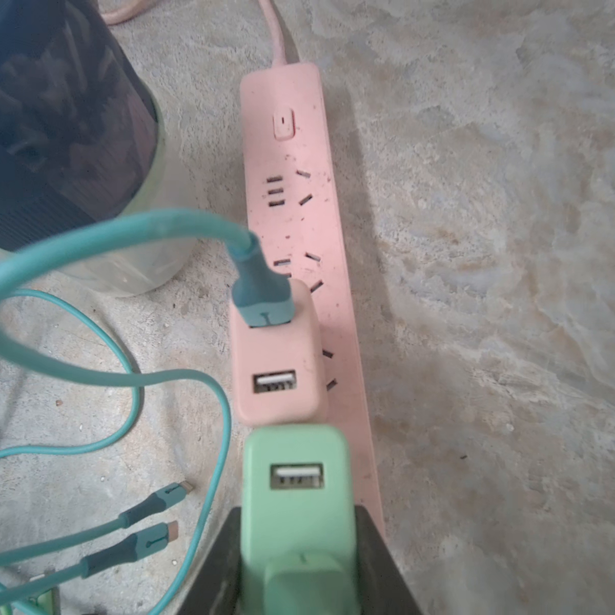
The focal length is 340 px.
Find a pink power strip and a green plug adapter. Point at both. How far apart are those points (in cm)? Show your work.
Pink power strip: pixel (294, 216), depth ≈ 16.7 cm
Green plug adapter: pixel (298, 498), depth ≈ 7.6 cm
Gap in the image plane ≈ 8.5 cm
Depth gap = 16.7 − 7.6 = 9.1 cm
Straight-line distance = √(gap in the image plane² + depth gap²) = √(8.5² + 9.1²) = 12.5 cm
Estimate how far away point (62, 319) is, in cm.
20.1
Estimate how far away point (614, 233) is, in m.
0.177
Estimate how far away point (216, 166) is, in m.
0.214
